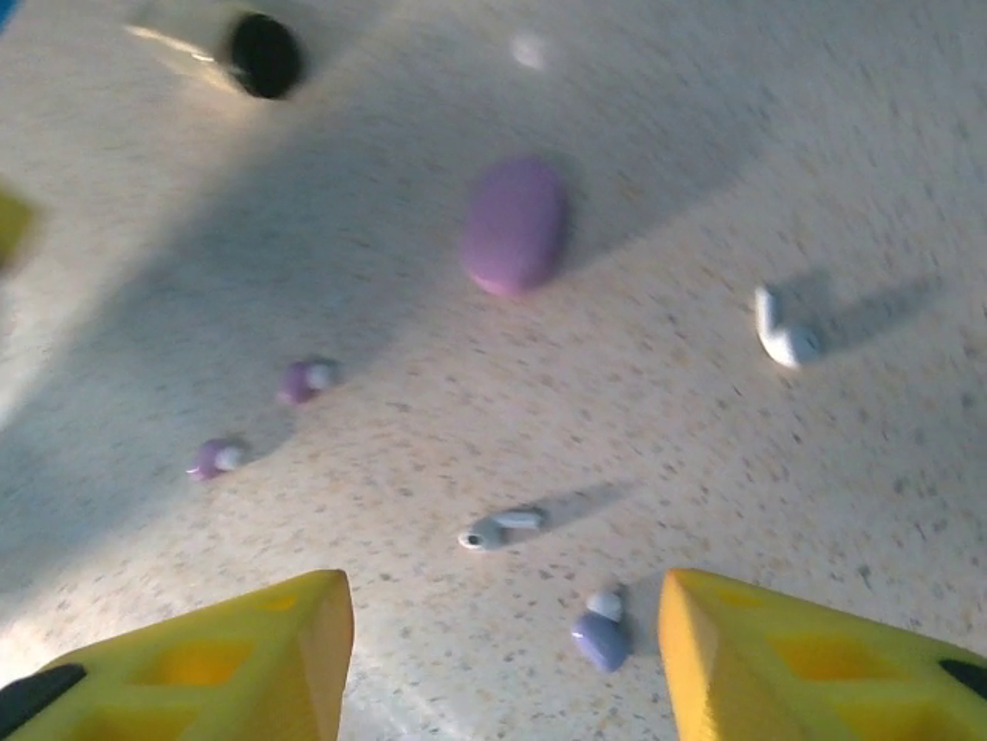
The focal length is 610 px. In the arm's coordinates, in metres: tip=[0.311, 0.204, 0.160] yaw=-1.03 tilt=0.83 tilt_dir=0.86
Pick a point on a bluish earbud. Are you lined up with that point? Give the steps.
Bluish earbud: pixel (599, 632)
Spot straight below the gripper: (631, 583)
Offset right in the picture ≈ -0.011 m
Offset up in the picture ≈ -0.016 m
Picture right, in the arm's axes = (cos(yaw), sin(yaw)) = (cos(-1.03), sin(-1.03)) = (0.515, -0.857)
Picture up, in the arm's axes = (-sin(yaw), cos(yaw)) = (0.857, 0.515)
Move = offset right * picture right + offset up * picture up = -0.011 * (0.515, -0.857) + (-0.016) * (0.857, 0.515) = (-0.019, 0.001) m
Target = tip + move = (0.311, 0.204) + (-0.019, 0.001) = (0.292, 0.205) m
Distance to move = sqrt((-0.019)^2 + 0.001^2) = 0.019 m
Lined up (within 0.02 m)? 0.019 < 0.02, so yes
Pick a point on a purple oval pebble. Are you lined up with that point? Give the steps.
Purple oval pebble: pixel (512, 224)
Spot straight below the gripper: (631, 583)
Offset right in the picture ≈ -0.034 m
Offset up in the picture ≈ 0.142 m
Picture right, in the arm's axes = (cos(yaw), sin(yaw)) = (cos(-1.03), sin(-1.03)) = (0.515, -0.857)
Picture up, in the arm's axes = (-sin(yaw), cos(yaw)) = (0.857, 0.515)
Move = offset right * picture right + offset up * picture up = -0.034 * (0.515, -0.857) + 0.142 * (0.857, 0.515) = (0.104, 0.102) m
Target = tip + move = (0.311, 0.204) + (0.104, 0.102) = (0.415, 0.306) m
Distance to move = sqrt(0.104^2 + 0.102^2) = 0.146 m
Lined up (within 0.02 m)? 0.146 >= 0.02, so no
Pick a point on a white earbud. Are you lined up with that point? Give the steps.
White earbud: pixel (782, 332)
Spot straight below the gripper: (631, 583)
Offset right in the picture ≈ 0.063 m
Offset up in the picture ≈ 0.087 m
Picture right, in the arm's axes = (cos(yaw), sin(yaw)) = (cos(-1.03), sin(-1.03)) = (0.515, -0.857)
Picture up, in the arm's axes = (-sin(yaw), cos(yaw)) = (0.857, 0.515)
Move = offset right * picture right + offset up * picture up = 0.063 * (0.515, -0.857) + 0.087 * (0.857, 0.515) = (0.107, -0.009) m
Target = tip + move = (0.311, 0.204) + (0.107, -0.009) = (0.418, 0.195) m
Distance to move = sqrt(0.107^2 + (-0.009)^2) = 0.107 m
Lined up (within 0.02 m)? 0.107 >= 0.02, so no
